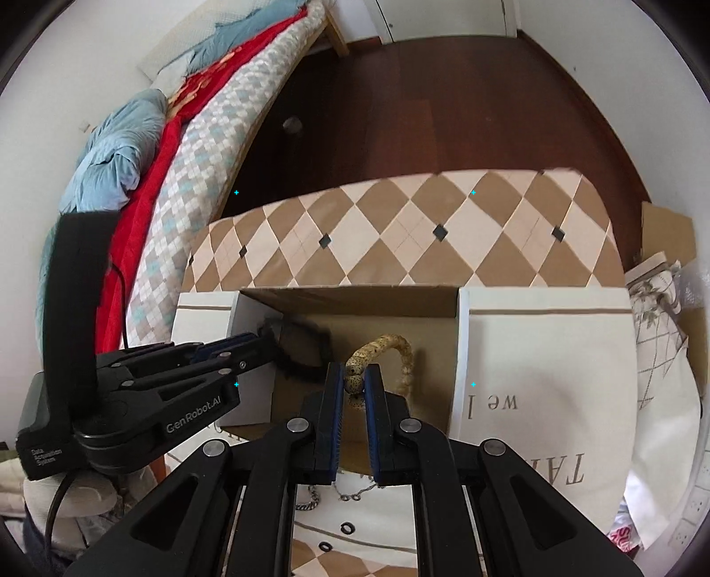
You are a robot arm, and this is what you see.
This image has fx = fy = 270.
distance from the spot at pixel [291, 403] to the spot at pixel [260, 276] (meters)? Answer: about 0.149 metres
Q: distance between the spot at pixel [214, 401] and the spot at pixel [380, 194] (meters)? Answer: about 0.251 metres
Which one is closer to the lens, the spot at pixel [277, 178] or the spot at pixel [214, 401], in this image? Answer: the spot at pixel [214, 401]
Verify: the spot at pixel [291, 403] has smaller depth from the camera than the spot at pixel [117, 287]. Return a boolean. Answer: true
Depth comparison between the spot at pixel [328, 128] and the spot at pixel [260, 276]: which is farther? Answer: the spot at pixel [328, 128]
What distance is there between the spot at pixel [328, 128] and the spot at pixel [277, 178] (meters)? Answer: about 0.325 metres
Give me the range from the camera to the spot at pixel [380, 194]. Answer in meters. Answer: about 0.278 metres
